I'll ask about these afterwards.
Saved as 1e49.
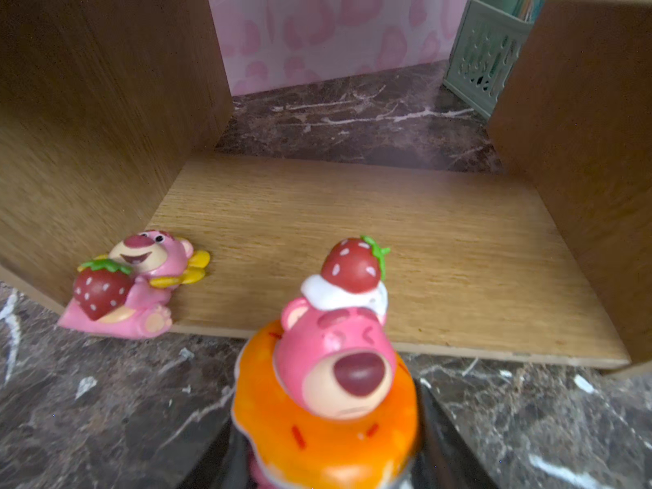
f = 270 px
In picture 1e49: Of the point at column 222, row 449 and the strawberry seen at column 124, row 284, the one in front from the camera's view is the point at column 222, row 449.
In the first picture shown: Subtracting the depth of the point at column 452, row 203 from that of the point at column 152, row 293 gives -3 inches.
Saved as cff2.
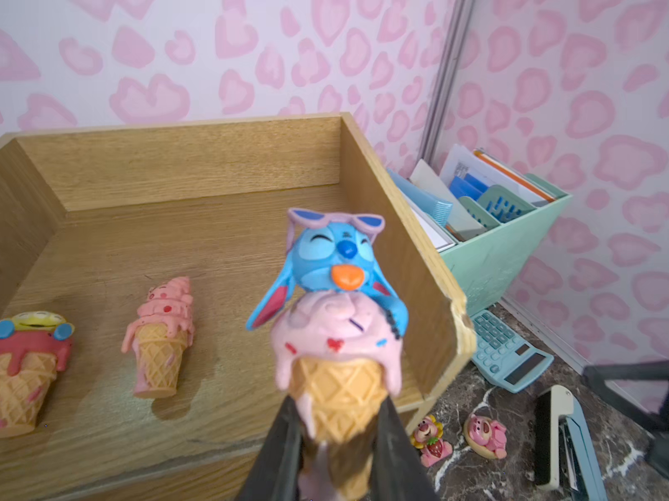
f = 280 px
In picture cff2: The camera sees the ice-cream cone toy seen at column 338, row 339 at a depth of 3 inches.
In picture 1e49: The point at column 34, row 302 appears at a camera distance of 7 inches.
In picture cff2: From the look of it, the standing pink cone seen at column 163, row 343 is 7 inches from the camera.
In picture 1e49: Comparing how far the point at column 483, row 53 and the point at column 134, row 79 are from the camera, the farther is the point at column 483, row 53.
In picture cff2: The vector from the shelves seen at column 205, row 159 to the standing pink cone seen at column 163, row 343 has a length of 8 inches.
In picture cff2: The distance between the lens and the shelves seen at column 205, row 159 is 12 inches.
